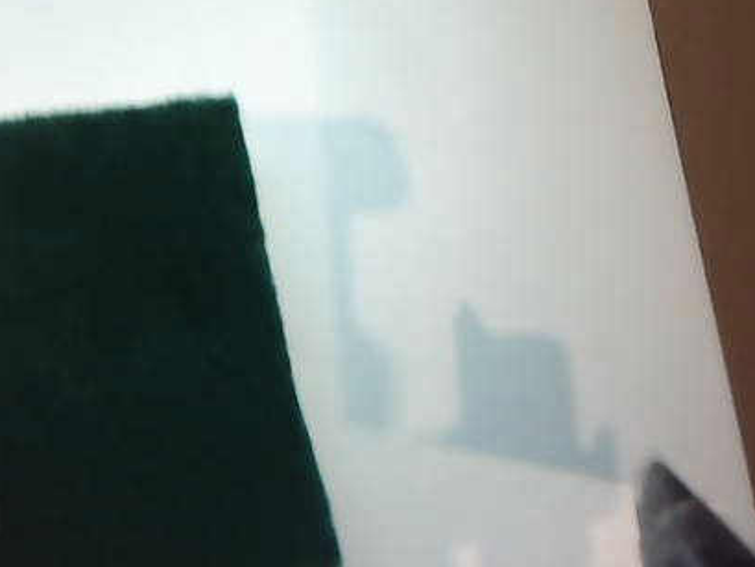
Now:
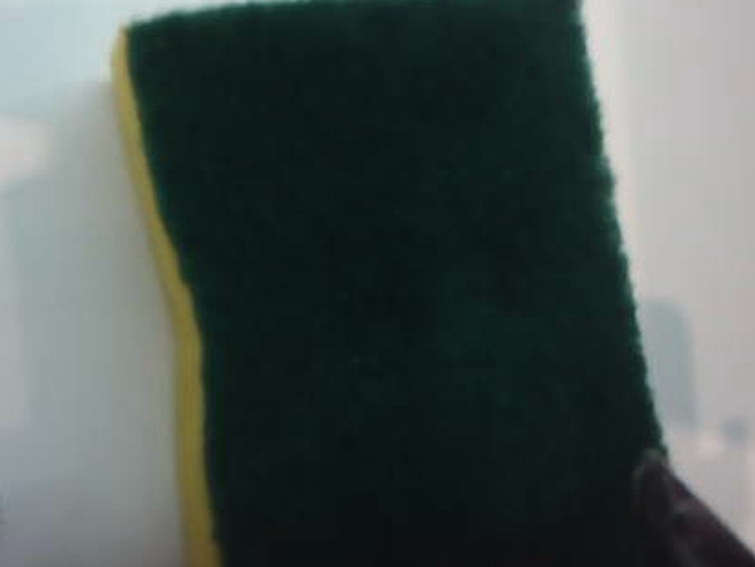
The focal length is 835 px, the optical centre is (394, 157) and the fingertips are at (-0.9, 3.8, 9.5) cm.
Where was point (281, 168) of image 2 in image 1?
[1, 234]
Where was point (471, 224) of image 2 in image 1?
[154, 268]
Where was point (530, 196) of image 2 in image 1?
[202, 247]
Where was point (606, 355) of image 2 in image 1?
[262, 360]
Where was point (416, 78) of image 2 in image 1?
[109, 169]
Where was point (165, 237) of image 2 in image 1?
out of view
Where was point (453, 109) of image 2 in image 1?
[139, 189]
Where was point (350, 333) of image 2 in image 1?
[54, 347]
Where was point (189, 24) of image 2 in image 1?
out of view
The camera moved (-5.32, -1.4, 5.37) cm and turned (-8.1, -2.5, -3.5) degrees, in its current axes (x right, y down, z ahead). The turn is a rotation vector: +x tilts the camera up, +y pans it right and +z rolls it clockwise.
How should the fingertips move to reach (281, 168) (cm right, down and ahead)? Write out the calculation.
Same point in image 1: (1, 234)
Lens distortion: small
Corrected for the turn = (1, 234) rotated by (8.1, 2.5, 3.5) degrees = (45, 93)
Shift in x = 45 - 281 = -236 px
Pixels from centre = 45 - 394 = -349 px
Depth = (focal length · move right - pixels from centre · move ahead) / shift = (835 · (-5.32) - (-349) · 5.37) / (-236) = (-4442.2 - (-1874.13)) / (-236) = -2568.07 / (-236) = 10.9 cm
Right of the camera = (x - centre x) · depth / focal length = (281 - 394) · 10.9 / 835 = -1.5 cm
Down from the camera = (y - centre y) · depth / focal length = (168 - 157) · 10.9 / 835 = 0.1 cm
Offset = (right, down, depth) - fingertips = (-1.5, 0.1, 10.9) - (-0.9, 3.8, 9.5) = (-0.6, -3.7, 1.4) cm
If I closed now, would that point be between the fingertips? no
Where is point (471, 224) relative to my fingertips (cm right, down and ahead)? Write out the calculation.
Same point in image 1: (154, 268)
Lens distortion: small
Corrected for the turn = (154, 268) rotated by (8.1, 2.5, 3.5) degrees = (192, 135)
Shift in x = 192 - 471 = -279 px
Pixels from centre = 192 - 394 = -202 px
Depth = (focal length · move right - pixels from centre · move ahead) / shift = (835 · (-5.32) - (-202) · 5.37) / (-279) = (-4442.2 - (-1084.74)) / (-279) = -3357.46 / (-279) = 12.0 cm
Right of the camera = (x - centre x) · depth / focal length = (471 - 394) · 12.0 / 835 = 1.1 cm
Down from the camera = (y - centre y) · depth / focal length = (224 - 157) · 12.0 / 835 = 1.0 cm
Offset = (right, down, depth) - fingertips = (1.1, 1.0, 12.0) - (-0.9, 3.8, 9.5) = (2.0, -2.8, 2.5) cm
If I closed now, would that point be between the fingertips? no
